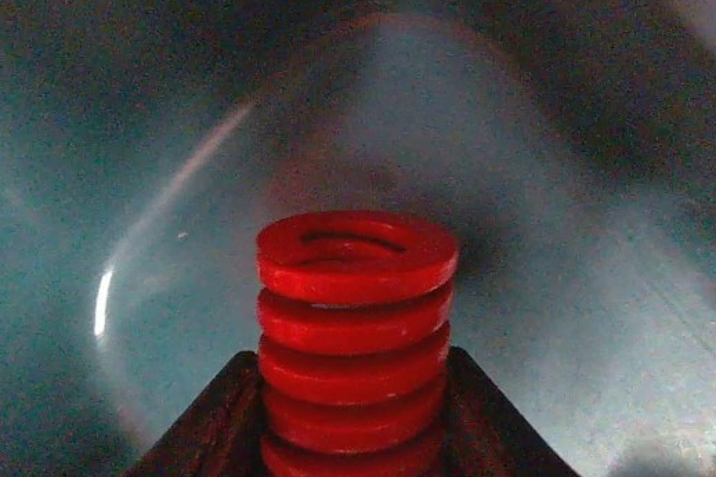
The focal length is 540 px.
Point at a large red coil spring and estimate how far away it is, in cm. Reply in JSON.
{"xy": [357, 344], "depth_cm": 7.4}
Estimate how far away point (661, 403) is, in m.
0.099
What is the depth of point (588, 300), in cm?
10.1
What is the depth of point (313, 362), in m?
0.076
